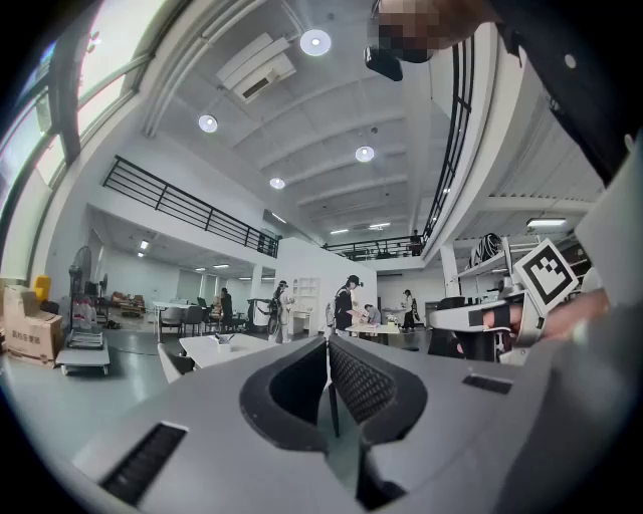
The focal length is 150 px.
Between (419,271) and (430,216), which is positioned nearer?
(430,216)

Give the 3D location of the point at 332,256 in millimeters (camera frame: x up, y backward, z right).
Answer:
(67, -4973, 313)

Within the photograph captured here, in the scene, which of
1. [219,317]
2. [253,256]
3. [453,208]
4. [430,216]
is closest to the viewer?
[453,208]

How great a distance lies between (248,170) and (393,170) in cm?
557.4

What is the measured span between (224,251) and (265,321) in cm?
248.4

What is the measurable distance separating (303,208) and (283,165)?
273.0 cm

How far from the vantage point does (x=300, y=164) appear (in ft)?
16.883

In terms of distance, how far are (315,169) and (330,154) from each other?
2.798 ft

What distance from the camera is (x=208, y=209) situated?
3.749 m

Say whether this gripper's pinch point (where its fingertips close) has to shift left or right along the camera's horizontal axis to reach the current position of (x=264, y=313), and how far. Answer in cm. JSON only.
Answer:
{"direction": "left", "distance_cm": 175.9}

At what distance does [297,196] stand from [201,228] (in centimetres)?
454.8

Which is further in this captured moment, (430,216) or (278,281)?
(278,281)

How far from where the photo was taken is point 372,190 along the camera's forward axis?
615.5 cm

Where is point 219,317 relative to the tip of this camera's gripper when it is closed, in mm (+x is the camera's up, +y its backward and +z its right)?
(-1413, -3059, -2552)

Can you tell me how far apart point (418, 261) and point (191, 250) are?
7.898m

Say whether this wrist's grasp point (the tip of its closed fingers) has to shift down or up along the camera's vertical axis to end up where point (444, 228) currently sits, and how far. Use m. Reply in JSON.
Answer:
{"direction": "up", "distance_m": 0.682}

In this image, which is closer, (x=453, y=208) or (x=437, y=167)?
(x=453, y=208)

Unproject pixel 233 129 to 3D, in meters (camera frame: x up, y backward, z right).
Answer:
(4.001, -3.386, -2.737)

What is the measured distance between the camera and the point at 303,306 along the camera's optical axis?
483.5cm

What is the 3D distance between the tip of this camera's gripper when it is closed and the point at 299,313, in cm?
477.6

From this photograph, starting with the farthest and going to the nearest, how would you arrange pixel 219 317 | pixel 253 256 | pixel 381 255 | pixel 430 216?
pixel 381 255 → pixel 253 256 → pixel 430 216 → pixel 219 317

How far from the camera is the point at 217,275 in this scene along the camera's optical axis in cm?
685.9

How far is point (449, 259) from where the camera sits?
107.31 inches

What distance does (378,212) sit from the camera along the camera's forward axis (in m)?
7.557

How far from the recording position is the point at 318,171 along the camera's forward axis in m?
5.353

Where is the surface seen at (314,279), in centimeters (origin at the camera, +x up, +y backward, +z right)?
(-70.1, -496.4, -25.3)

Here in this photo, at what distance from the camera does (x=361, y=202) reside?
695.5 centimetres
